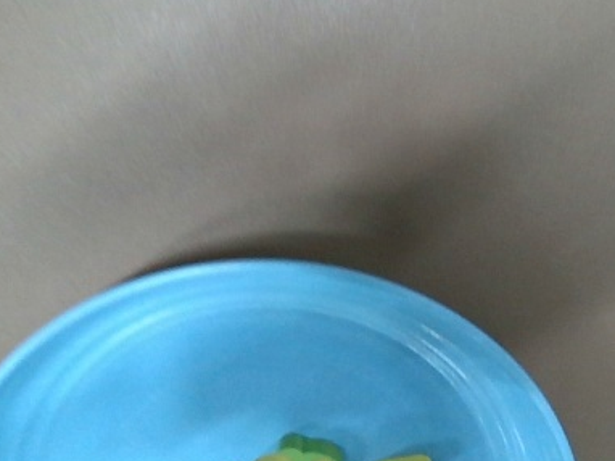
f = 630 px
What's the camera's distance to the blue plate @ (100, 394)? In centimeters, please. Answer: about 18.8 cm
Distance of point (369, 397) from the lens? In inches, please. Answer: about 7.5 in
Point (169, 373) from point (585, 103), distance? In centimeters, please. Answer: about 14.4 cm
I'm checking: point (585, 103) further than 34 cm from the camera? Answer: no
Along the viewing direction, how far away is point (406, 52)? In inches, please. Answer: about 6.8 in
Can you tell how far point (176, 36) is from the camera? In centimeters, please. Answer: about 17.0 cm
